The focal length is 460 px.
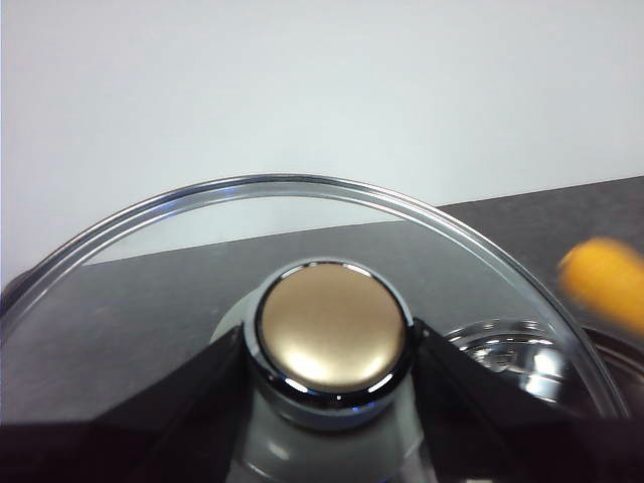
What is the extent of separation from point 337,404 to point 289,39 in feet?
2.25

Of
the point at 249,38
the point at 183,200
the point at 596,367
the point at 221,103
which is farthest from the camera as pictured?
the point at 221,103

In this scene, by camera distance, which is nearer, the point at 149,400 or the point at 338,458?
the point at 149,400

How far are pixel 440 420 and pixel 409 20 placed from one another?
709mm

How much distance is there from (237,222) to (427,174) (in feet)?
1.19

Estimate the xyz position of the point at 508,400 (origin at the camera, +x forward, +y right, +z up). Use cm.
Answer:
(8.5, 3.3, -2.9)

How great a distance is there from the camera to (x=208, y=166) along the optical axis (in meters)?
0.78

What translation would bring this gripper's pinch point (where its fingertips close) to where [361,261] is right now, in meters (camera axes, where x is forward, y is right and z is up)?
(0.637, 0.054, -0.005)

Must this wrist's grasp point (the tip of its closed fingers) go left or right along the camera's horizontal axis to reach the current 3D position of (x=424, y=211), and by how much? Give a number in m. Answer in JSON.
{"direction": "right", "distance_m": 0.043}

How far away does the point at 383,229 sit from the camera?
84.5 cm

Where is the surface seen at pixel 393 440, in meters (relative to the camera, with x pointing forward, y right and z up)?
(0.119, 0.017, -0.051)

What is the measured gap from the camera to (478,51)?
733 mm

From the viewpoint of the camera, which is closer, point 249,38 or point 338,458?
point 338,458

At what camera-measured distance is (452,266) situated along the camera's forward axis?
734 mm

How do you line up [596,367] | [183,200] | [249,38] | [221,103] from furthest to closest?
[221,103] → [249,38] → [183,200] → [596,367]

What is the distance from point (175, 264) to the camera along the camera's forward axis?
2.678 feet

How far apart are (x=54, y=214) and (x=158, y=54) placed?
0.34 m

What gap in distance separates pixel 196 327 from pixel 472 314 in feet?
1.30

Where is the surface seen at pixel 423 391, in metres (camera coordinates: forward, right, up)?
(0.110, 0.022, -0.036)

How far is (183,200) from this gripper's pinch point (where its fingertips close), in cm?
10.6

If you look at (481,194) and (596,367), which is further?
(481,194)

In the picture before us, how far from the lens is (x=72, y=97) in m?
0.70

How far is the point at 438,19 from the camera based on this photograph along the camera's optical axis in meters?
0.70

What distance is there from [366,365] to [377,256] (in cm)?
68.2

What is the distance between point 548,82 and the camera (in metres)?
0.78

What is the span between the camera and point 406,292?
69.4 cm

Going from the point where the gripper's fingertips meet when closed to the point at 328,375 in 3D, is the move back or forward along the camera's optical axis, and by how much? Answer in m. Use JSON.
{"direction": "back", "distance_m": 0.034}
